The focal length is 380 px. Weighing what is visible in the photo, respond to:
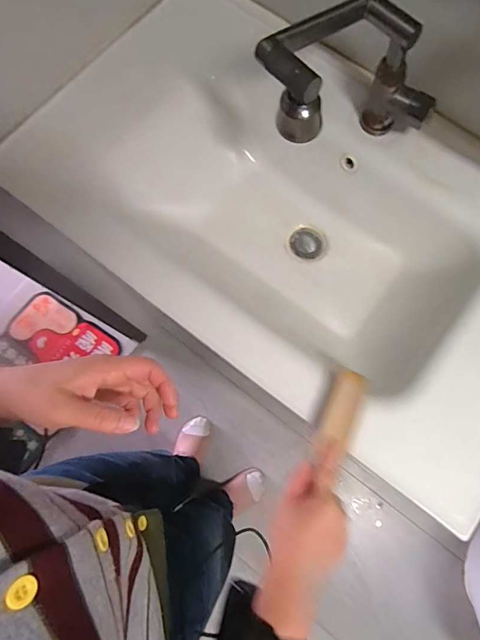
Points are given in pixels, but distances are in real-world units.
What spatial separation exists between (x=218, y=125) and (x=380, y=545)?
119.5 cm

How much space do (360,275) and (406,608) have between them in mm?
1076

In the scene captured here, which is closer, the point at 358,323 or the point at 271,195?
the point at 358,323

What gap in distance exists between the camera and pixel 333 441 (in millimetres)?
425

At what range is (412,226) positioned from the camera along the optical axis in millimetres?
572

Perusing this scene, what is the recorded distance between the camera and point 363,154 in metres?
0.580

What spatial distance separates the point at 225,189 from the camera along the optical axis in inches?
27.41

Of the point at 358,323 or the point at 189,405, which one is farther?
the point at 189,405

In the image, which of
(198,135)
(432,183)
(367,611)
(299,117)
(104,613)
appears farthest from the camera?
(367,611)

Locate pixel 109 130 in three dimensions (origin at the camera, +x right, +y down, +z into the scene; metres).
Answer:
(-0.196, -0.299, 0.658)

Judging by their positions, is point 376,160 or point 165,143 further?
point 165,143

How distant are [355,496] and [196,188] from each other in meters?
0.999

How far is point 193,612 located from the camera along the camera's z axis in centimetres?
51.8

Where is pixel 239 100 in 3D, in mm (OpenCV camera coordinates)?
(7, -349, 635)

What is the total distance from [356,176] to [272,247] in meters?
0.179

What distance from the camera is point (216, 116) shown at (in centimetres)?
65.8

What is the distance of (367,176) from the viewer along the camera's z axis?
59.0cm

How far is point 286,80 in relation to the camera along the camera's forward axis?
0.388 m

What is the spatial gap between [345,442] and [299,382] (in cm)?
9.4

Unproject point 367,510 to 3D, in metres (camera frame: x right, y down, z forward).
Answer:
(0.405, 0.593, 1.132)

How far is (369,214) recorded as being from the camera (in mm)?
609

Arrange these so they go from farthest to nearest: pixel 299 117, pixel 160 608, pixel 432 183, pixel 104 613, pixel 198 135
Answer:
pixel 198 135 > pixel 432 183 > pixel 299 117 > pixel 160 608 > pixel 104 613

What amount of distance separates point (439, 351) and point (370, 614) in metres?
1.044
